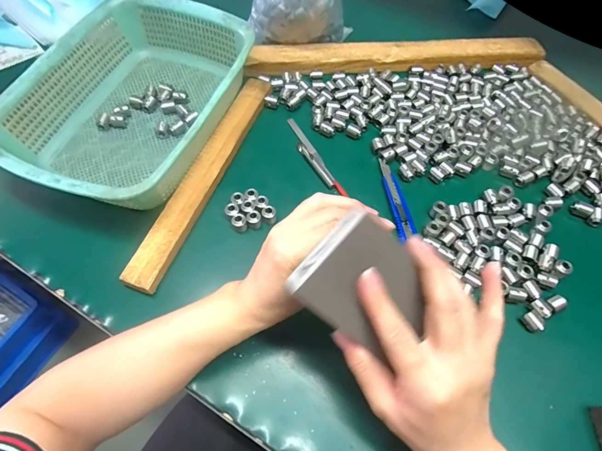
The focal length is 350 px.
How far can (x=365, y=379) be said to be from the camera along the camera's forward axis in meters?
0.239

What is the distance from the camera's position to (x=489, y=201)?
41.3 cm

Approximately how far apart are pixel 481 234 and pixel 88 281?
0.670m

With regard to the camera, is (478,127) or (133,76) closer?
(478,127)

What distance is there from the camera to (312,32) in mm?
506

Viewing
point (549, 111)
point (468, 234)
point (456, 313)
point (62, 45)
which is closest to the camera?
point (456, 313)

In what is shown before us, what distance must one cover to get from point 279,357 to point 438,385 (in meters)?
0.165

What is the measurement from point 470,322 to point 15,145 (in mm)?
496

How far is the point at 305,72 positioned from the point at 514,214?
338 millimetres

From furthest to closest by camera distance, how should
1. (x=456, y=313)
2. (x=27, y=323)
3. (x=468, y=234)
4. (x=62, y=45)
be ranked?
(x=27, y=323), (x=62, y=45), (x=468, y=234), (x=456, y=313)

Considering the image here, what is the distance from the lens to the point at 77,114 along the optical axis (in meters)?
0.464

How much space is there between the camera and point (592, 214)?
406mm

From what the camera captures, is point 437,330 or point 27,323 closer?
point 437,330

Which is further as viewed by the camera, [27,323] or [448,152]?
[27,323]

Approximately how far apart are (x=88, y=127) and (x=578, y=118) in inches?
25.79

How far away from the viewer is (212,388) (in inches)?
12.60

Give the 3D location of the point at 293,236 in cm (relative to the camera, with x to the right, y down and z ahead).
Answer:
(-0.5, 0.8, 26.0)

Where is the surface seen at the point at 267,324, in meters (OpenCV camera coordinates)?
(-0.028, 0.081, 0.288)

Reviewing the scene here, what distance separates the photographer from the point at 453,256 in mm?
376

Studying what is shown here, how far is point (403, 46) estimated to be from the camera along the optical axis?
53.0 cm

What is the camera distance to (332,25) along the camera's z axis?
51.6cm

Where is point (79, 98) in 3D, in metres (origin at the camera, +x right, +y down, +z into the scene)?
(-0.292, -0.169, 0.466)

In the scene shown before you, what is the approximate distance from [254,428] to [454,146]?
39.0cm
